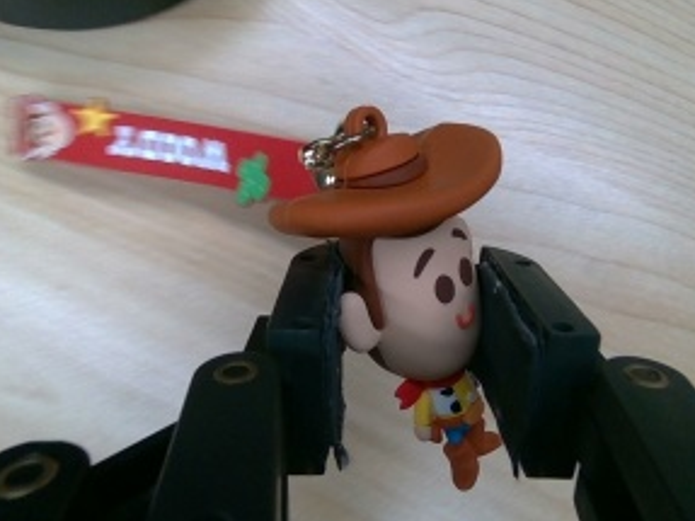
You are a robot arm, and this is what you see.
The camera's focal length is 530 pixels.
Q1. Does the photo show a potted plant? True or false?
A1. False

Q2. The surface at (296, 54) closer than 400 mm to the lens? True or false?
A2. True

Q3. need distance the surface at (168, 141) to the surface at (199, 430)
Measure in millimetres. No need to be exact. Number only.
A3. 113

